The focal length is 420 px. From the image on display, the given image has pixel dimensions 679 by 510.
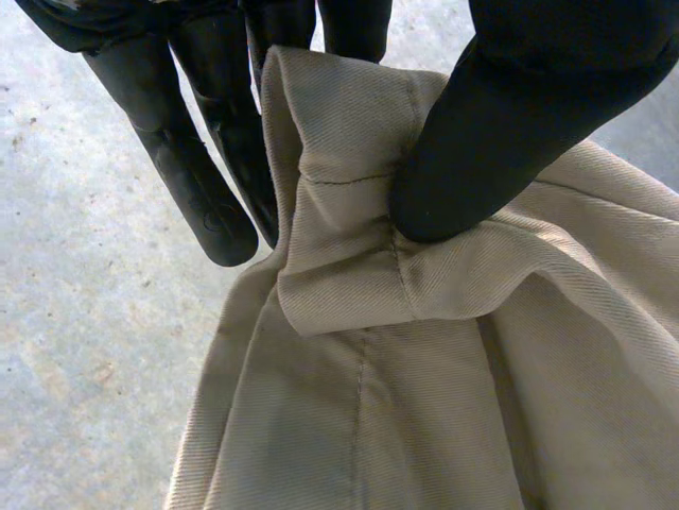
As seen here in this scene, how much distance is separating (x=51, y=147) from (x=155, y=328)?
0.318m

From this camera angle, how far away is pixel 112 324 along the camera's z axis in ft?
1.990

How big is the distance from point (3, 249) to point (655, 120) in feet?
4.562

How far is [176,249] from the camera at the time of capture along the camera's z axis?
2.153 ft

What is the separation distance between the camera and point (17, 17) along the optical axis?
2.126 ft

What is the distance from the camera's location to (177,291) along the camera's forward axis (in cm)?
64.3

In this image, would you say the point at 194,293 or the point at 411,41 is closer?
the point at 194,293

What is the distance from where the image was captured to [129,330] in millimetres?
612

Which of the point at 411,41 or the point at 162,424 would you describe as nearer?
the point at 162,424

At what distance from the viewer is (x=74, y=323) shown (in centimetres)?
59.2

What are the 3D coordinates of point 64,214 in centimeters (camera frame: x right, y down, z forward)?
(-41.1, -6.6, 61.5)

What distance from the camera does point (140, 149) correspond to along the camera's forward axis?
2.198ft

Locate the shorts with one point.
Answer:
(350,267)

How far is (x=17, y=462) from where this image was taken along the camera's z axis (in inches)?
21.25

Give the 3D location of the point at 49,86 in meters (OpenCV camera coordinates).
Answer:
(-0.454, -0.268, 0.643)

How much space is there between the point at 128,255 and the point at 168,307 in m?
0.099

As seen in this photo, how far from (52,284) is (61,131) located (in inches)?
9.35
